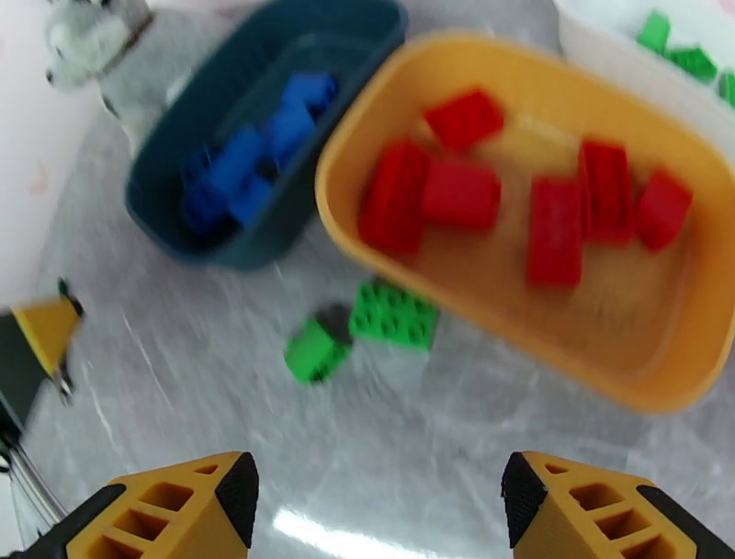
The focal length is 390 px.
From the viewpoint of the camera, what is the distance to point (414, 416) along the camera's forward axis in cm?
22.4

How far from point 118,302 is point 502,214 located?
0.35m

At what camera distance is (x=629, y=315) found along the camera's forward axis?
0.650 feet

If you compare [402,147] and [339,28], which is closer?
[402,147]

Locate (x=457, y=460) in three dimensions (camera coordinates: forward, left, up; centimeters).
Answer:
(21.1, -4.8, -10.5)

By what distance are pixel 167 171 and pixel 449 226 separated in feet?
0.78

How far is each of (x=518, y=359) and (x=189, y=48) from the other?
0.36 meters

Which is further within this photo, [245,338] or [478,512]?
[245,338]

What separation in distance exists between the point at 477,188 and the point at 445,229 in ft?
0.13

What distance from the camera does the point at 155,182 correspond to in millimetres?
278

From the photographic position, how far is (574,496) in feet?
0.22

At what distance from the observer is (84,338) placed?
1.056 feet

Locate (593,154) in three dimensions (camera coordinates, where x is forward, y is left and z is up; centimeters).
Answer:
(20.6, -13.6, 8.1)

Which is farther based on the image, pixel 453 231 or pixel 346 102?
pixel 453 231

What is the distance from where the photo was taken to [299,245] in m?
0.27

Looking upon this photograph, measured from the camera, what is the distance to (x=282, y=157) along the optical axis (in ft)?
0.86

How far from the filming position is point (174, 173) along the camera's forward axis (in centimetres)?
29.4
